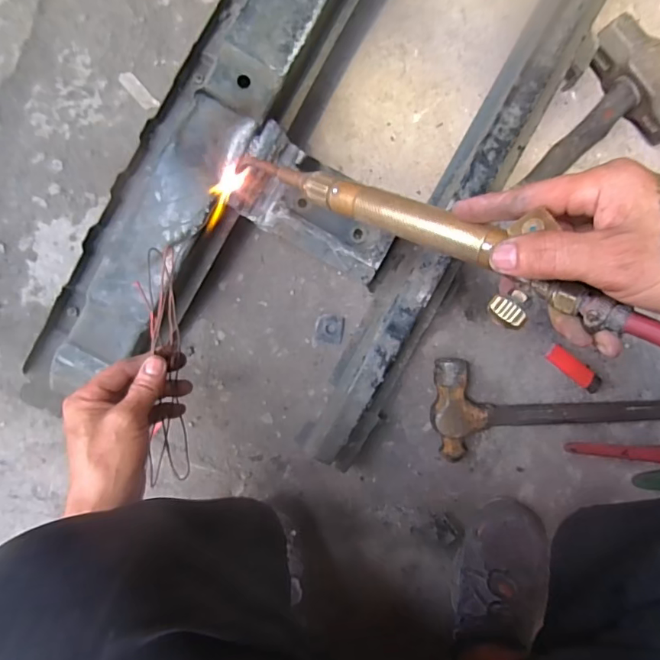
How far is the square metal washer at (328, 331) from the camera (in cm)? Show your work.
Edge pixels: (330, 314), (330, 343)
Real size: about 3.6 cm
Size in pixels = 343 - 314 = 29 px
Focal length: about 480 px
Depth = focal length * real size / size in pixels = 480 * 3.6 / 29 = 59.6 cm
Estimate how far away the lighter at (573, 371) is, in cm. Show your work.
Edge pixels: (550, 349), (599, 388)
Real size: about 8.0 cm
Size in pixels = sqrt((599 - 550)^2 + (388 - 349)^2) = 63 px
Depth = focal length * real size / size in pixels = 480 * 8.0 / 63 = 61.0 cm
